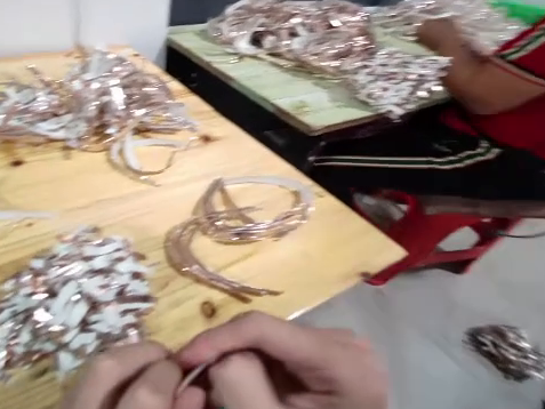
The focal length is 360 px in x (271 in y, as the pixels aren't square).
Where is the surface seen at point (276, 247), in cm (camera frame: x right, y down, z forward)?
(-0.1, 5.6, 43.3)

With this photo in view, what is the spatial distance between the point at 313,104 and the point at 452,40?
43.0cm

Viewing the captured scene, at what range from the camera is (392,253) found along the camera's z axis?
47.7cm

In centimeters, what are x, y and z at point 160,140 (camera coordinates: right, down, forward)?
(-16.3, -12.1, 51.0)

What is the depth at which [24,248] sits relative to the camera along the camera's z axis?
0.341 m

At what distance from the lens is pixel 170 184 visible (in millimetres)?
448

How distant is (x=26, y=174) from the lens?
40.4 centimetres

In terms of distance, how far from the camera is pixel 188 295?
14.61 inches

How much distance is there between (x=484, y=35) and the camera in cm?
108.6

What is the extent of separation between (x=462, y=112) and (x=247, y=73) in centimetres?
42.8

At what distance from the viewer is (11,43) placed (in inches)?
22.82

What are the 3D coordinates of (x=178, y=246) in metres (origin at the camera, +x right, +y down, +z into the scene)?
(-0.096, 0.056, 0.383)

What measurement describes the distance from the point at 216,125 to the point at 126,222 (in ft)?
0.894

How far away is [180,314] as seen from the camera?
36.1 cm

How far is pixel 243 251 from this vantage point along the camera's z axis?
0.420 m
